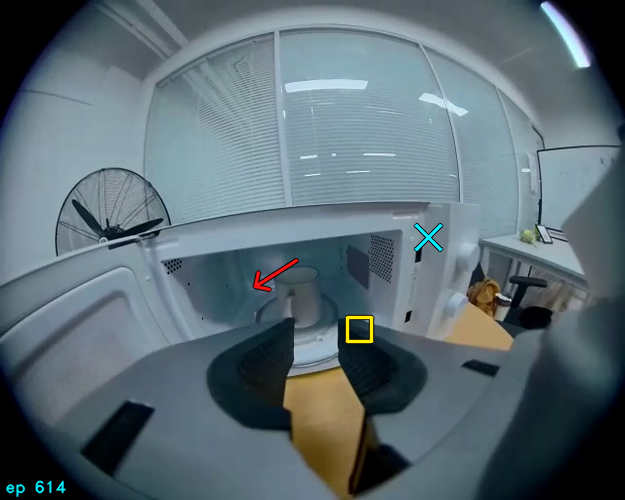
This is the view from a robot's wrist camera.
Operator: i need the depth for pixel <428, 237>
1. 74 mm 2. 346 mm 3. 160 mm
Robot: 3.
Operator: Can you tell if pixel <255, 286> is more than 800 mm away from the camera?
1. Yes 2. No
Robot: 2.
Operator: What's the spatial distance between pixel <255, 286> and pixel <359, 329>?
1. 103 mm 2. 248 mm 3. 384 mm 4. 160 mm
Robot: 3.
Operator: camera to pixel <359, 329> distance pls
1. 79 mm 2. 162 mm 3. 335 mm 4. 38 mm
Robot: 1.
